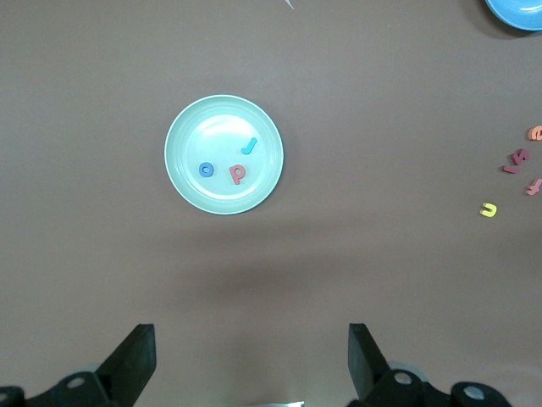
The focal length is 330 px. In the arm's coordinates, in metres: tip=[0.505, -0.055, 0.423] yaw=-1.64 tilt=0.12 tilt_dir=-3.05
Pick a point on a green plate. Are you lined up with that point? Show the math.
Green plate: pixel (223, 152)
Spot straight below the gripper: (262, 194)
Error right in the image ≈ -0.066 m
Error up in the image ≈ 0.073 m
Image right, in the arm's axes = (cos(yaw), sin(yaw)) = (cos(-1.64), sin(-1.64)) = (-0.069, -0.998)
Image up, in the arm's axes = (-sin(yaw), cos(yaw)) = (0.998, -0.069)
Move = error right × image right + error up × image up = -0.066 × (-0.069, -0.998) + 0.073 × (0.998, -0.069) = (0.077, 0.061) m
Goal = tip + move = (0.505, -0.055) + (0.077, 0.061) = (0.582, 0.006) m
Distance to move = √(0.077² + 0.061²) = 0.098 m
Lined up (within 0.02 m)? 0.098 ≥ 0.02, so no
